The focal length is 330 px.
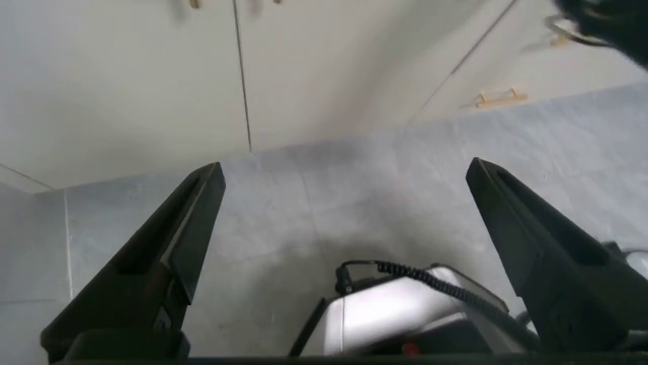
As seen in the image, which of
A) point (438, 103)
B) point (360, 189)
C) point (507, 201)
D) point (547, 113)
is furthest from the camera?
point (547, 113)

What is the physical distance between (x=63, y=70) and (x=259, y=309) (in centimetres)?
57.1

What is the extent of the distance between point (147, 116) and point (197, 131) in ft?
0.27

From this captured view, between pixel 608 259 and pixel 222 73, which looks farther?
pixel 222 73

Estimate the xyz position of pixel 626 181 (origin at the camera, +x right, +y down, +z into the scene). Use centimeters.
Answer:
(95.0, -1.0, 103.0)

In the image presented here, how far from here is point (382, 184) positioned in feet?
2.75

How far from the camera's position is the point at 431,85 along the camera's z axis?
59.0 cm

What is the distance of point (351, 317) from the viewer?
0.55 m

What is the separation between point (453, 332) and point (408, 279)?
0.12 meters

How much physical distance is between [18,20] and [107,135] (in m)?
0.20

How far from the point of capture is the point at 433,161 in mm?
888

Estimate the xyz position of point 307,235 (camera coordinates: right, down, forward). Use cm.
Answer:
(-3.6, 11.7, 77.8)

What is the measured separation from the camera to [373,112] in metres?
0.62

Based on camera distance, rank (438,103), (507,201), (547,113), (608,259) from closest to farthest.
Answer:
(608,259) → (507,201) → (438,103) → (547,113)

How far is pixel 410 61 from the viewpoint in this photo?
1.606 feet

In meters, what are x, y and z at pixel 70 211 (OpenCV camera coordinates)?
(-0.520, 0.054, 0.681)

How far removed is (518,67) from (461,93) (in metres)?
0.11

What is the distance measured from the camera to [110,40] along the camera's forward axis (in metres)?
0.31

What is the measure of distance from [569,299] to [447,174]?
2.820ft

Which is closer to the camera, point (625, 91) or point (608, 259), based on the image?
point (608, 259)

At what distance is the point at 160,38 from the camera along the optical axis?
321 mm

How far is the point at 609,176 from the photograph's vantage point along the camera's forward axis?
40.30 inches

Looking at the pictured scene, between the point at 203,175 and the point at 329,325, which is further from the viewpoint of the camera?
the point at 329,325
